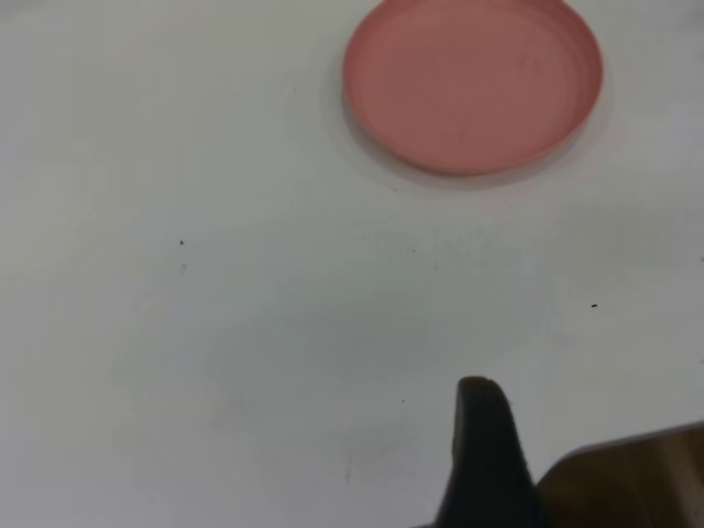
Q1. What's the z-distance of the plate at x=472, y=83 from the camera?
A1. 548 millimetres

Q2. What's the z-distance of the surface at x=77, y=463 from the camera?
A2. 433 millimetres

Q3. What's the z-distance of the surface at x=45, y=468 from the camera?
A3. 433 millimetres

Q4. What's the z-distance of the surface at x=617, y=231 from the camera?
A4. 478 millimetres

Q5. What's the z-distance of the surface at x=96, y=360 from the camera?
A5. 463 millimetres

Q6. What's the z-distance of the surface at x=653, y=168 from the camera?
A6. 499 millimetres

